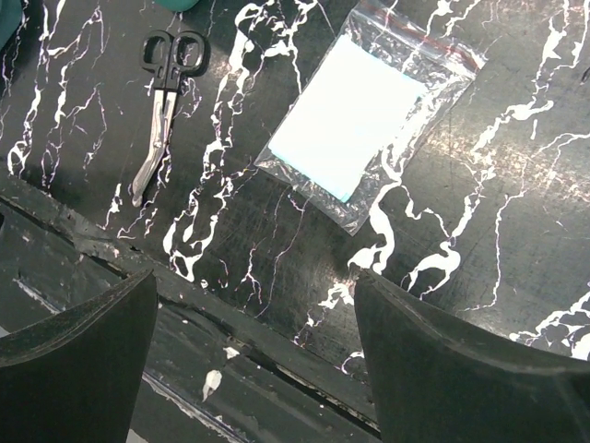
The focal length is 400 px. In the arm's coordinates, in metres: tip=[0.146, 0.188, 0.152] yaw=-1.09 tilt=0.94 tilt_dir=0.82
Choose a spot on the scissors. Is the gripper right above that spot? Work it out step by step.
Scissors: pixel (173, 66)
Going straight down, the gripper lands at: (337, 251)
Offset right in the picture ≈ -0.128 m
Offset up in the picture ≈ 0.144 m
Picture right, in the arm's axes = (cos(yaw), sin(yaw)) = (cos(-1.09), sin(-1.09)) = (0.462, -0.887)
Picture up, in the arm's axes = (-sin(yaw), cos(yaw)) = (0.887, 0.462)
Move = offset right * picture right + offset up * picture up = -0.128 * (0.462, -0.887) + 0.144 * (0.887, 0.462) = (0.069, 0.180) m
Target = tip + move = (0.146, 0.188) + (0.069, 0.180) = (0.215, 0.368) m
Length of the move = sqrt(0.069^2 + 0.180^2) = 0.193 m
Lined up (within 0.02 m)? 0.193 >= 0.02, so no
